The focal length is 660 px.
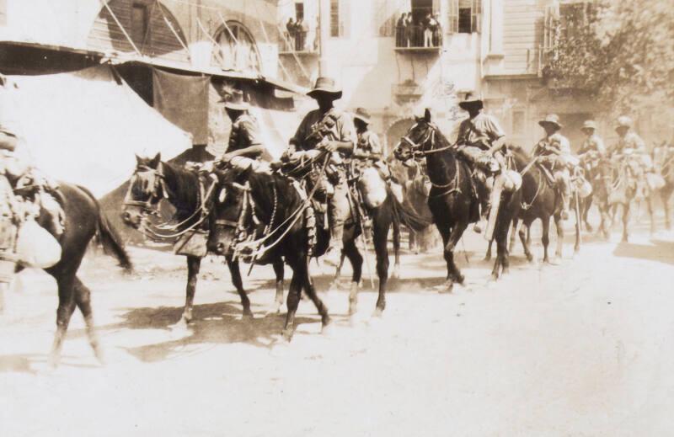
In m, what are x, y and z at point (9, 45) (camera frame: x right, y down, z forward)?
(-5.31, -2.82, 10.77)

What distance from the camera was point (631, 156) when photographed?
554 inches

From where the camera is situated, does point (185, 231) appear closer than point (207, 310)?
Yes

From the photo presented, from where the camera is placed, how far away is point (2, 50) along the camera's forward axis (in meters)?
10.8

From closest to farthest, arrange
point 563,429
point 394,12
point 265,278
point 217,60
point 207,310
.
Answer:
point 563,429 < point 207,310 < point 265,278 < point 217,60 < point 394,12

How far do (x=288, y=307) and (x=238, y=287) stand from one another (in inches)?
58.6

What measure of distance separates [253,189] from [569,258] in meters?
7.74

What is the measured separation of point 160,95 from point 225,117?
1992 millimetres

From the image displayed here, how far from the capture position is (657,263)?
1045 centimetres

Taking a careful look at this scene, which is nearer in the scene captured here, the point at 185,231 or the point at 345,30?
the point at 185,231

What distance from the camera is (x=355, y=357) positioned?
6.34 m

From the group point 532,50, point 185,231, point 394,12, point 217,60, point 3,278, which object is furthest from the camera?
point 394,12

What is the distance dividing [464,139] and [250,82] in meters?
7.38

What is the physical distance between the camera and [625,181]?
46.3ft

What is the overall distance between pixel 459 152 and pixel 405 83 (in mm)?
14766

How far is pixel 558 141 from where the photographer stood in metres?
12.0

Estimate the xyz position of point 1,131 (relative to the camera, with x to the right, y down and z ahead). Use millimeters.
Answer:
(-2810, -726, 5551)

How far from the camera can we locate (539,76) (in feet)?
48.5

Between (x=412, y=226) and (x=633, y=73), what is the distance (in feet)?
12.1

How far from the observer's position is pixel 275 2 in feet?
65.5

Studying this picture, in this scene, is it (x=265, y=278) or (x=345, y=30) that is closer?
(x=265, y=278)

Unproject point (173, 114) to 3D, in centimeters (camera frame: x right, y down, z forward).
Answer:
(-327, -209, 1329)

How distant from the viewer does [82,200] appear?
6062 mm
